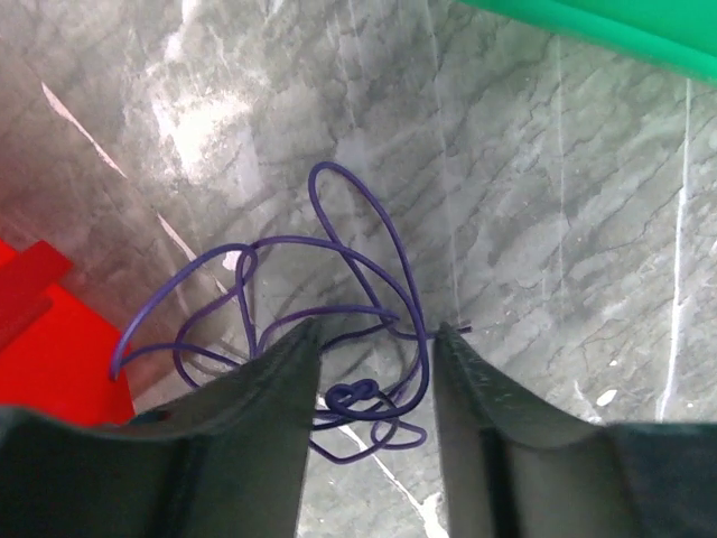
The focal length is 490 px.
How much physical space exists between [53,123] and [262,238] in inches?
2.28

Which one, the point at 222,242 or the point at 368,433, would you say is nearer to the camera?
the point at 222,242

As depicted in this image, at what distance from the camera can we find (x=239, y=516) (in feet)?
0.288

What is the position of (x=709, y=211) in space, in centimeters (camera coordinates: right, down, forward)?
(11.4, -1.9, 14.8)

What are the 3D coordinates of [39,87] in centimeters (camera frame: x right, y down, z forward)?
(-7.7, -4.4, 12.3)

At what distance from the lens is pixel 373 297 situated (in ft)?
0.495

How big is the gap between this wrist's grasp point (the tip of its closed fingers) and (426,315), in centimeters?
1.8

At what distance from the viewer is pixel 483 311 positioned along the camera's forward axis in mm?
156

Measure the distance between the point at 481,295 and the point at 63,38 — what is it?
0.130 m

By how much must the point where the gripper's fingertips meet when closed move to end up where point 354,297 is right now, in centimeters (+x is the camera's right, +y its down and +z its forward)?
(-0.7, -1.0, 0.2)

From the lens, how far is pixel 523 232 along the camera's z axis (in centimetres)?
14.6

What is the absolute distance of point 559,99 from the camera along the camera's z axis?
0.131 meters

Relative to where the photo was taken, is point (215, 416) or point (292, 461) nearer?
point (215, 416)

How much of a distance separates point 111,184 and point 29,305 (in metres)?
0.037

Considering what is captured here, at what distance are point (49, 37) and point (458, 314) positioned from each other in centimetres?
13.1

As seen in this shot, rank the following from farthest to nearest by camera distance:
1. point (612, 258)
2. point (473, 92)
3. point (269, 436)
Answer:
1. point (612, 258)
2. point (473, 92)
3. point (269, 436)

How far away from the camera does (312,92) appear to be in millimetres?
127

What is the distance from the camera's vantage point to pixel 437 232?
144mm

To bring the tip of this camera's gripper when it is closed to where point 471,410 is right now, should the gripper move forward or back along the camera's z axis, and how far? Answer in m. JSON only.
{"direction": "back", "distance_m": 0.055}

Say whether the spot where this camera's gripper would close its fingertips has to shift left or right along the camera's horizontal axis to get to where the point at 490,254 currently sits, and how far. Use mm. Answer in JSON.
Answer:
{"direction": "right", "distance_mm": 35}

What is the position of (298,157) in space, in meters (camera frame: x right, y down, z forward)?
(-0.016, -0.030, 0.133)

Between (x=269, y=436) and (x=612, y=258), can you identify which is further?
(x=612, y=258)

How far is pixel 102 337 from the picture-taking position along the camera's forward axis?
139 millimetres

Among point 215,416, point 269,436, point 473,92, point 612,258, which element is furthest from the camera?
point 612,258

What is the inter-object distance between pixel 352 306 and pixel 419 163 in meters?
0.048

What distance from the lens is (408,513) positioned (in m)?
0.190
